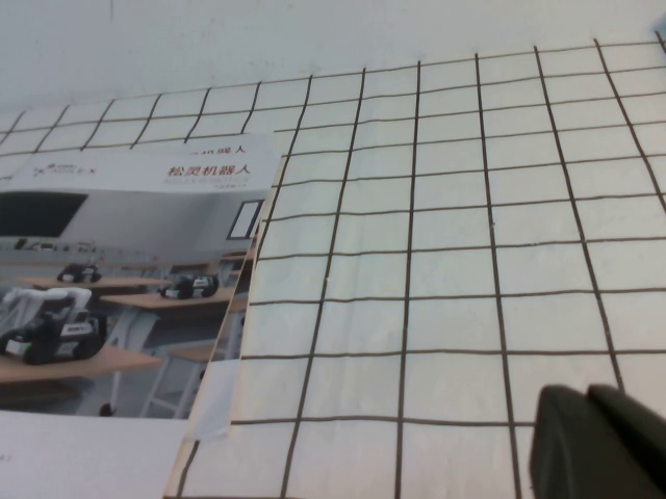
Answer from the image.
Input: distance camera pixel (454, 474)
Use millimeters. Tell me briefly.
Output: Pixel (454, 474) is at a depth of 282 millimeters.
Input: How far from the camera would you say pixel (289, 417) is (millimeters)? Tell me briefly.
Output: From the lens, pixel (289, 417) is about 315 millimeters away.
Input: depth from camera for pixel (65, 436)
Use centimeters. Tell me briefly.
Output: In this image, the depth of pixel (65, 436) is roughly 32.2 centimeters.
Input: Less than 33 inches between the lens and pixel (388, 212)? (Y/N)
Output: Y
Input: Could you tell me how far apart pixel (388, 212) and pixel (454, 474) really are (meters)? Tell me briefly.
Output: Pixel (388, 212) and pixel (454, 474) are 0.193 meters apart.
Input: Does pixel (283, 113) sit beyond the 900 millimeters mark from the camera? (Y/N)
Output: N
